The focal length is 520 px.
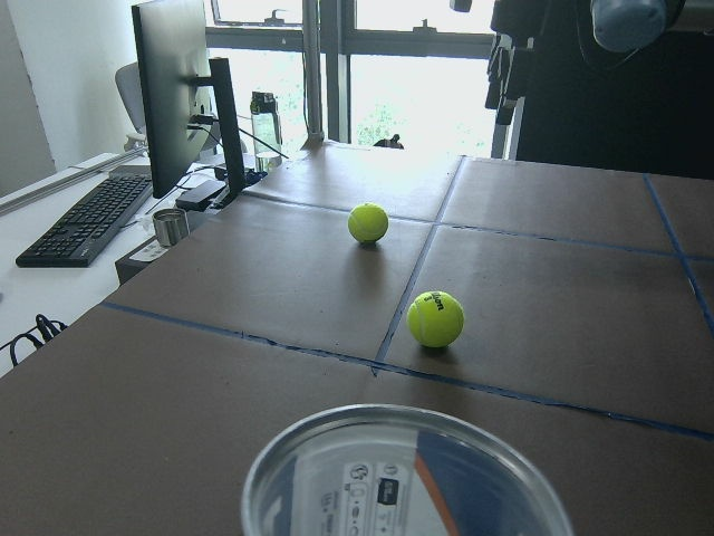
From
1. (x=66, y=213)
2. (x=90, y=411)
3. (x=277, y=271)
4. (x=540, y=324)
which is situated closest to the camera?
(x=90, y=411)

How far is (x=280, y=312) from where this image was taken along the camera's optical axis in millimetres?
698

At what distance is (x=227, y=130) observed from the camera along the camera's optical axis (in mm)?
1094

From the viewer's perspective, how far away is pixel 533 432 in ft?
1.699

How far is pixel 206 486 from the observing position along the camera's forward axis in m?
0.464

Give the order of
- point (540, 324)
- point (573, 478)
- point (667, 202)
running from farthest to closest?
point (667, 202) → point (540, 324) → point (573, 478)

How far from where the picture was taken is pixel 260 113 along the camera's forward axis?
1.278m

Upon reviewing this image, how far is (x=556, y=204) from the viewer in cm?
100.8

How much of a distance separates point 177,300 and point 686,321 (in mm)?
684

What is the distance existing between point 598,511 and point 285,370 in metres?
0.342

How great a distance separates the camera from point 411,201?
102.4 centimetres

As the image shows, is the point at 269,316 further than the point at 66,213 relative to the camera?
No

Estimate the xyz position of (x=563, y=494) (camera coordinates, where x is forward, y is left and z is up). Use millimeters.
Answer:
(457, -182, -197)

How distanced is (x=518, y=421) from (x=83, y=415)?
449 millimetres

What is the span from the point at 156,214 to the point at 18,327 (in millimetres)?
279

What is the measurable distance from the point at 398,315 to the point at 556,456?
0.267 m

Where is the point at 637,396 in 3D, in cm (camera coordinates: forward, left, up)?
(56.1, -30.3, -13.6)

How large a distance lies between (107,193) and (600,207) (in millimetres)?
1109

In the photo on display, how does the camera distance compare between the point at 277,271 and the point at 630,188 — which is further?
the point at 630,188

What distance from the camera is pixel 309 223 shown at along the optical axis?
3.065ft

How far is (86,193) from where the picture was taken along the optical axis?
4.298 ft

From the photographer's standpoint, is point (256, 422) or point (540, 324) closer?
point (256, 422)

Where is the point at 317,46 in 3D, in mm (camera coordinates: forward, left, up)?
(1195, 92, 517)
